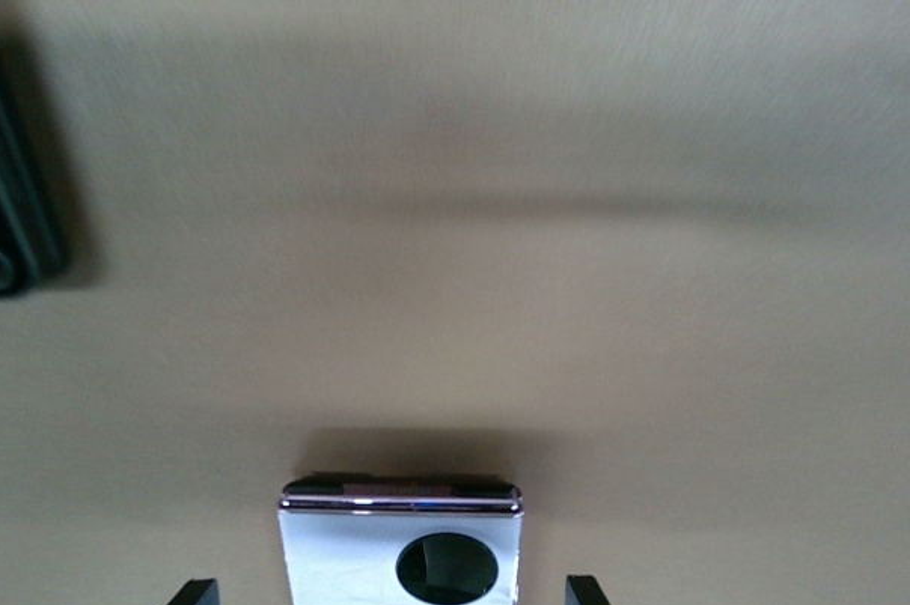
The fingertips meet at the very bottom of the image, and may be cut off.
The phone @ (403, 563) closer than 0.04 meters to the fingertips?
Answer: Yes
